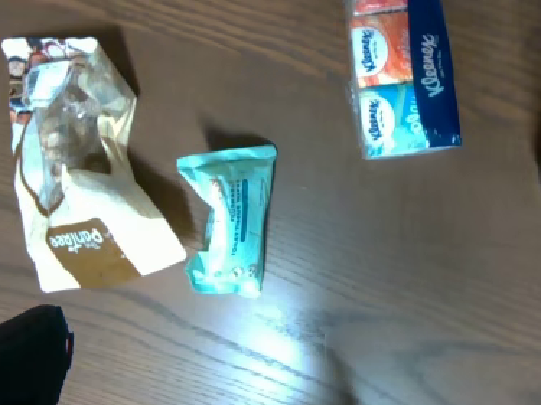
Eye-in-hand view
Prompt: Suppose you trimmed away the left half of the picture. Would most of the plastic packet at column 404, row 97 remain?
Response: yes

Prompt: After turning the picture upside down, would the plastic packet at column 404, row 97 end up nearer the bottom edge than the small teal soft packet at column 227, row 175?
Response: yes

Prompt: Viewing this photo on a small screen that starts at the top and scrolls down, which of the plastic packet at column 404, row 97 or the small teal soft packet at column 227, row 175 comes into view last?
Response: the small teal soft packet

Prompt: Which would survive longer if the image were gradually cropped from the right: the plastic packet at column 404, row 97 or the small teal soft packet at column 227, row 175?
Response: the small teal soft packet

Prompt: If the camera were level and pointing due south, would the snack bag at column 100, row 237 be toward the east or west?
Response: east

